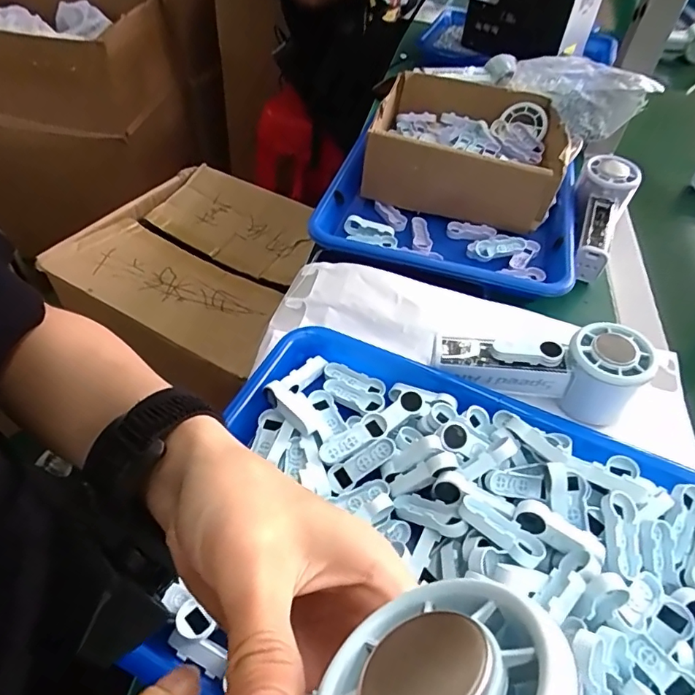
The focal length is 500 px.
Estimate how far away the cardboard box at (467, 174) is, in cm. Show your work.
Edge pixels: (368, 131), (566, 171)
True span ~ 22.8 cm
Span in pixels = sqrt((566 - 368)**2 + (171 - 131)**2) = 202 px
Distance = focal length * true span / span in pixels = 500 * 22.8 / 202 = 56.4 cm
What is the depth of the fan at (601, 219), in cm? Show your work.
Edge pixels: (627, 159), (576, 278)
True span ~ 13.4 cm
Span in pixels = sqrt((627 - 576)**2 + (278 - 159)**2) = 129 px
Distance = focal length * true span / span in pixels = 500 * 13.4 / 129 = 51.9 cm
